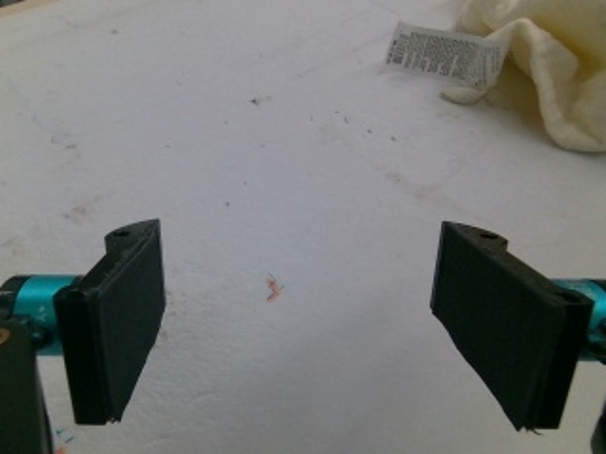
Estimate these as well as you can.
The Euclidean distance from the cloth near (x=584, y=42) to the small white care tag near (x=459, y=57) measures 6.4 cm.
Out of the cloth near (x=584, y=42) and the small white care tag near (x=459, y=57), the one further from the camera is the small white care tag.
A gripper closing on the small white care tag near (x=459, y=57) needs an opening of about 2.8 cm.
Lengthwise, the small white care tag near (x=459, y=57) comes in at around 7.2 cm.
